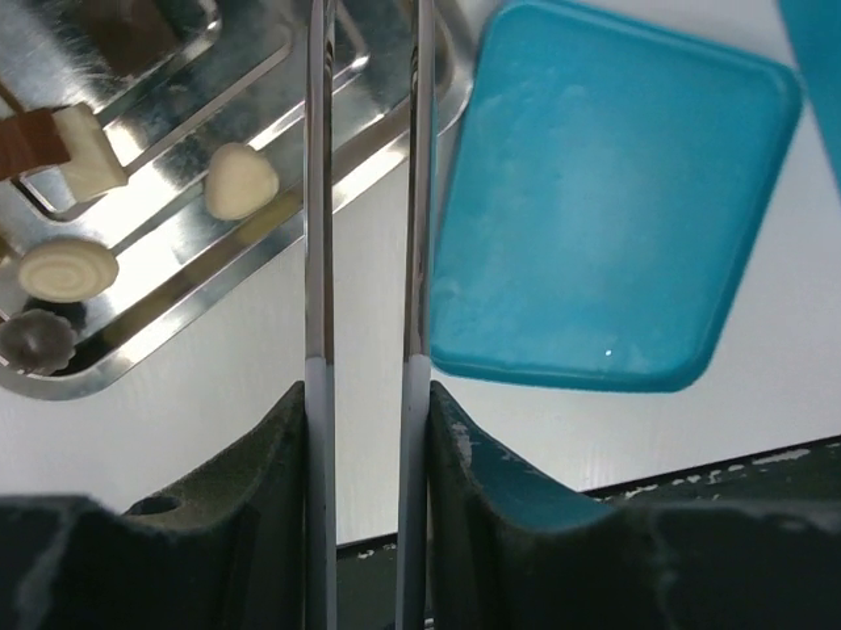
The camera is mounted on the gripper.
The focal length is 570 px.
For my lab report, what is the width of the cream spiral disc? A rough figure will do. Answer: My estimate is 27 mm.
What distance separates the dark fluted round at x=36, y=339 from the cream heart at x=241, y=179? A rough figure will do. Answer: It's about 108 mm.
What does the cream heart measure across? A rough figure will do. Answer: 32 mm or so.
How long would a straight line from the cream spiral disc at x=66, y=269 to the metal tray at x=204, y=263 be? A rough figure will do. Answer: Around 56 mm.
